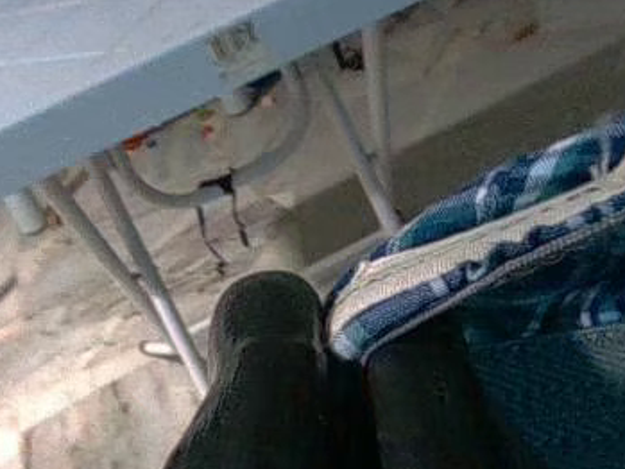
[request] In terms of distance to the camera, which is greater: the spot at (581, 337) or the spot at (348, 305)?
[reply] It would be the spot at (581, 337).
[request] Taking 0.06 m as the threshold, is the spot at (607, 133) beyond it from the camera? (yes/no)
[reply] Yes
[request] depth from camera for the spot at (590, 348)
[reply] Around 0.115 m.
[request] how far away is the spot at (432, 421) from the spot at (590, 348)
[reply] Best guess: 0.058 m.
[request] Of the spot at (13, 434) and the spot at (611, 310), is the latter farther from the camera? (yes/no)
[reply] No
[request] From this vantage point, how far off is the spot at (432, 421)?
[reply] Looks like 0.066 m.
[request] Report the point-to-point distance between the spot at (581, 337) and the spot at (13, 434).
[reply] Just about 1.408 m.
[request] So how far is the spot at (607, 133) from the spot at (611, 310)?
[reply] Approximately 0.048 m.
